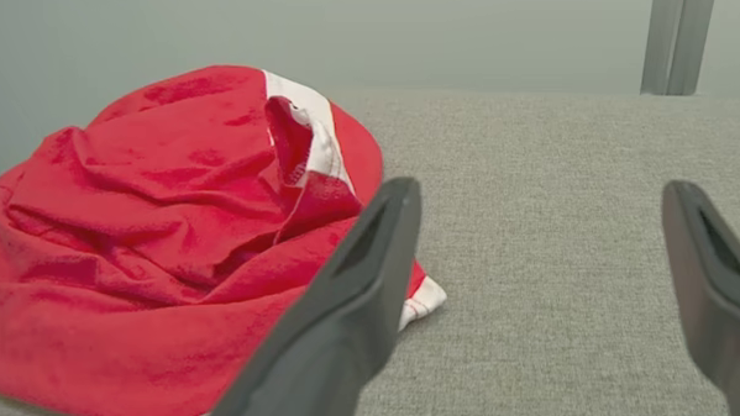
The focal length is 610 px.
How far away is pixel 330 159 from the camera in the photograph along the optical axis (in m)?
0.276

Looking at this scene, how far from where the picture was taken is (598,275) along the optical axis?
0.270m

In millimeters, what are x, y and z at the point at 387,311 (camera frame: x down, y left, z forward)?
(15, -3, 88)

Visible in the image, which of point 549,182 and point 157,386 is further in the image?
point 549,182

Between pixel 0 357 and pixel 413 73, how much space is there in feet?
1.954

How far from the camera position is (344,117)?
1.316 ft

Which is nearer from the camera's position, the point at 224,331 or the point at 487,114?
the point at 224,331

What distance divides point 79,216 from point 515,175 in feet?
0.709

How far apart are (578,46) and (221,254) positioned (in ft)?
1.938

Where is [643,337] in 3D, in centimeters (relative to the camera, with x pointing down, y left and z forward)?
(5.5, -11.3, 23.9)

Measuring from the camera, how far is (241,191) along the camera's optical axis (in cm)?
32.8

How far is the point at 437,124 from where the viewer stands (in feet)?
1.368

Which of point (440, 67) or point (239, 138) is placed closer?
point (239, 138)

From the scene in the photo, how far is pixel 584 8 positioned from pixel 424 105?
36.6 cm

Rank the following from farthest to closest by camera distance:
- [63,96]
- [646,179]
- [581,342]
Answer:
[63,96], [646,179], [581,342]

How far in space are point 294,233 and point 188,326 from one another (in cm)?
5.4

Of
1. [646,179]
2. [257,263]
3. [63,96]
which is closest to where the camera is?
[257,263]

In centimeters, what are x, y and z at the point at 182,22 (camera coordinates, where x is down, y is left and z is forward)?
(-23.3, 22.9, 81.5)

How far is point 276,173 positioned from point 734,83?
25.92 inches

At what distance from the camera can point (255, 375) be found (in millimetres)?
74

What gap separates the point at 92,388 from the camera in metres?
0.251

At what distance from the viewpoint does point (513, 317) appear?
259mm

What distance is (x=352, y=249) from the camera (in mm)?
92
